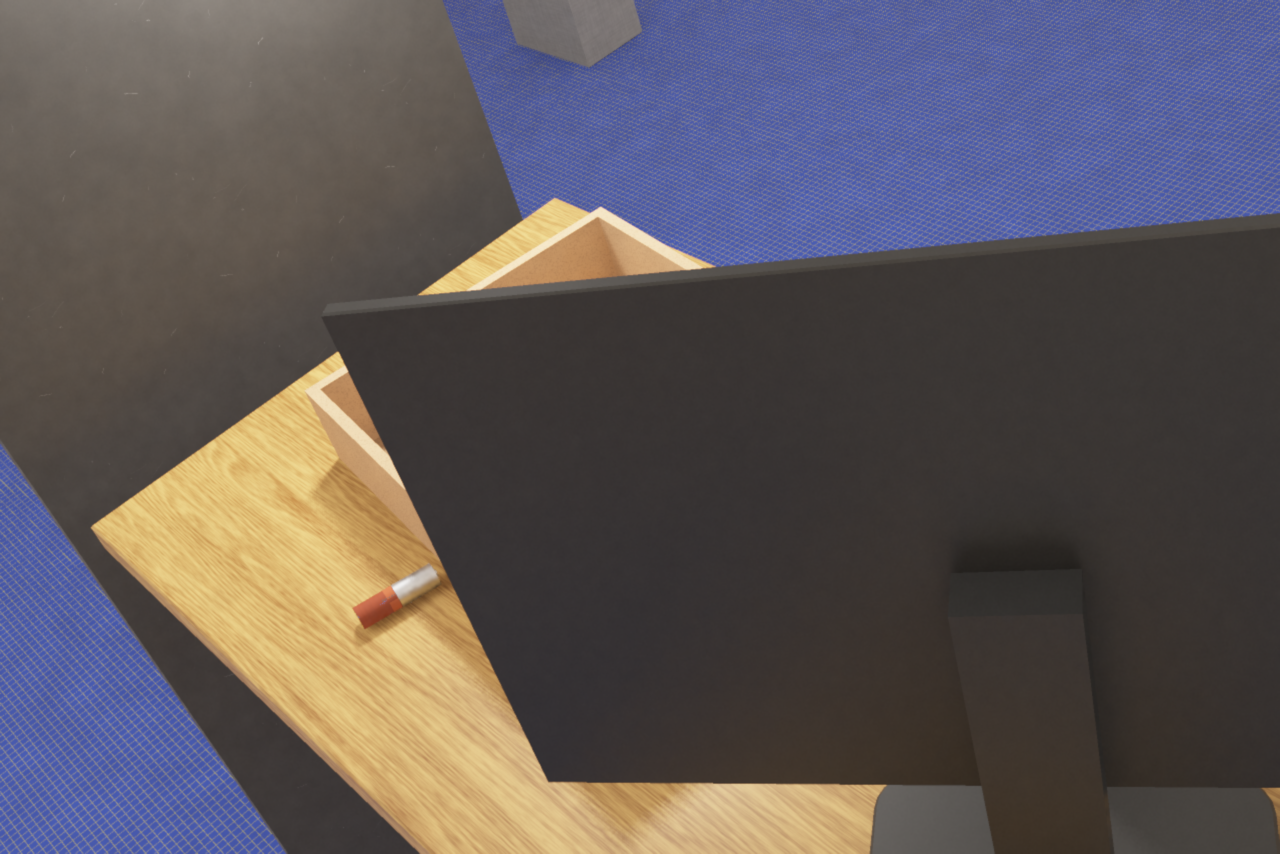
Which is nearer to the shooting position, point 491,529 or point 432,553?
point 491,529

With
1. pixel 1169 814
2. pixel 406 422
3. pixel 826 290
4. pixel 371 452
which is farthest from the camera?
pixel 371 452

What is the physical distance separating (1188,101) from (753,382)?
2460 millimetres

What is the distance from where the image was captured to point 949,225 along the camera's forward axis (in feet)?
9.03

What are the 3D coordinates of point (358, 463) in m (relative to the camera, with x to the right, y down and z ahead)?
(-0.223, 0.029, 1.265)

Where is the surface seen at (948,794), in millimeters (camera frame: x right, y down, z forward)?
(179, 213, 927)

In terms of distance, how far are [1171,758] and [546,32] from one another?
9.959 feet

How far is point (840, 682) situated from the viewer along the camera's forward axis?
2.492ft

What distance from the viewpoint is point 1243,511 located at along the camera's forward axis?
0.64 metres

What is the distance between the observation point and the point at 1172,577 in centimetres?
67.0

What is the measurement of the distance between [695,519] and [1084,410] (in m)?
0.18

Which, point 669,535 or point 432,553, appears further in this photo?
point 432,553

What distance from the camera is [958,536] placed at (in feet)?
2.22

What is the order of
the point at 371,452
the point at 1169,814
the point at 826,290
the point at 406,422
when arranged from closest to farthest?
1. the point at 826,290
2. the point at 406,422
3. the point at 1169,814
4. the point at 371,452

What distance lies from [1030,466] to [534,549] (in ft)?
0.75

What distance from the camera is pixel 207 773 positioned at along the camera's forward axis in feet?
7.35

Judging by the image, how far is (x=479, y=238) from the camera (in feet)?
5.37

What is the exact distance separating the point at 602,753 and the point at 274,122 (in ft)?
2.65

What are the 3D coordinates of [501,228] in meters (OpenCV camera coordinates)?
(-0.143, -0.205, 1.651)

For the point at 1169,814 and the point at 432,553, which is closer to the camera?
the point at 1169,814

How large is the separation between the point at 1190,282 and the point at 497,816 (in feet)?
1.99

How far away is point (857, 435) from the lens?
0.65 metres

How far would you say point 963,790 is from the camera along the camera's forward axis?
0.93 metres
